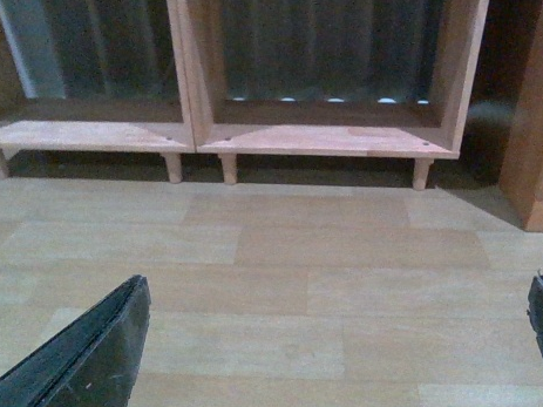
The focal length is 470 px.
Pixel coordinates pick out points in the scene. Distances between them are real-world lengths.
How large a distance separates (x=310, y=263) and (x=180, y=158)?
1.457 ft

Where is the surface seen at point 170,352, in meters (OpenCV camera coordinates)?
(-0.157, 0.234, 0.750)

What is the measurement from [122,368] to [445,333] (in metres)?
0.76

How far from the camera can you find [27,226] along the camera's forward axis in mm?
1038

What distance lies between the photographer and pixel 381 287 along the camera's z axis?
0.84 meters

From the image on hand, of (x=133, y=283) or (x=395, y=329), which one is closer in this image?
(x=133, y=283)

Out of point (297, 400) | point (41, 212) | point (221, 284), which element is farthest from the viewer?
point (41, 212)

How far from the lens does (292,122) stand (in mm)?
1188

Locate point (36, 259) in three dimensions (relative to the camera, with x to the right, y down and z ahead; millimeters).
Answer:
(-459, 110, 943)

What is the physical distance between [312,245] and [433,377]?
0.35 meters

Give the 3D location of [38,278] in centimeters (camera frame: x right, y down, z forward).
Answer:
(-43.4, 14.0, 89.7)

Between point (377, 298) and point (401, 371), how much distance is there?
5.90 inches

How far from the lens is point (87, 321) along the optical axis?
85mm

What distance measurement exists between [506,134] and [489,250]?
28.4 cm

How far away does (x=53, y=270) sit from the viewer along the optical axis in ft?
3.00

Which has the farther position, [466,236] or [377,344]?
[466,236]

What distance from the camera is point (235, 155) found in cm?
112.4

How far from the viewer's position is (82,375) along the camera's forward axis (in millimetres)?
77

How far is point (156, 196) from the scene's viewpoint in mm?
1122

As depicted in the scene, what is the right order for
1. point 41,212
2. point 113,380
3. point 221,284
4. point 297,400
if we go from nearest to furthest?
point 113,380 → point 297,400 → point 221,284 → point 41,212

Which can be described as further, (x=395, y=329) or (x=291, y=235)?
(x=291, y=235)

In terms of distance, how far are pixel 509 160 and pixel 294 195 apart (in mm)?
490

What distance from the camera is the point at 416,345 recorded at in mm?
737
